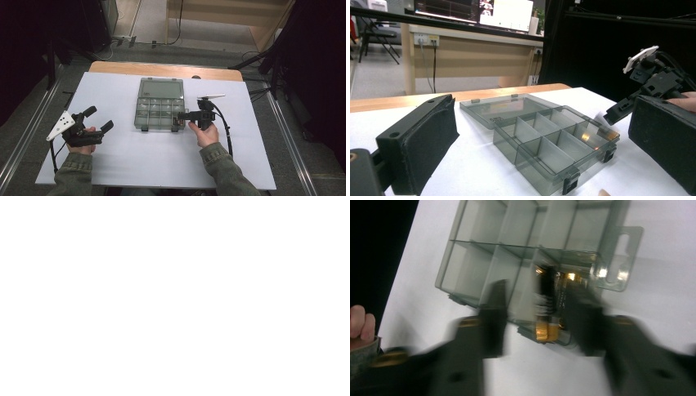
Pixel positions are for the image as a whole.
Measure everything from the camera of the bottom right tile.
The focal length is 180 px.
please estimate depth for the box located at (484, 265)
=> 223 mm.
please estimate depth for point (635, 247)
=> 108 mm.
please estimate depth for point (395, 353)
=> 63 mm.
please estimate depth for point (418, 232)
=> 403 mm.
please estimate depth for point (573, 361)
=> 151 mm.
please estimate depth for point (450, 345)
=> 66 mm.
